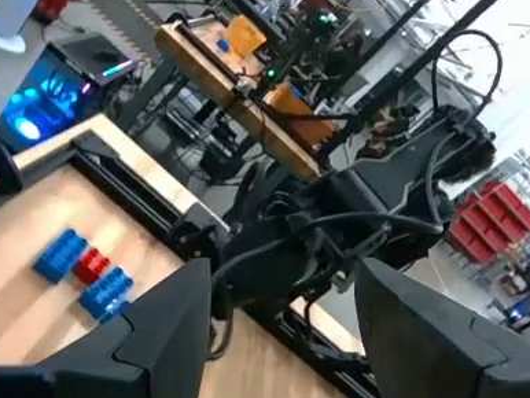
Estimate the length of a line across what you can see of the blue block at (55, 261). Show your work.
Physical span ≈ 5.8 cm
Opposite edges: (44, 275), (78, 236)
Apparent span = √((78 − 44)² + (275 − 236)²) = 52 px
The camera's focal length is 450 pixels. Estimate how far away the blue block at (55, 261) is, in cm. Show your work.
Depth = focal length × physical span ÷ apparent span = 450 × 5.8 ÷ 52 = 50.2 cm
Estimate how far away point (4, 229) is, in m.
0.465
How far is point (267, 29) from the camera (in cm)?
258.0
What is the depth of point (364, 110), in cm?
174.0
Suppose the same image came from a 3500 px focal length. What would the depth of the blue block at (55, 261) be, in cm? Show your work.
Depth = focal length × physical span ÷ apparent span = 3500 × 5.8 ÷ 52 = 390.4 cm
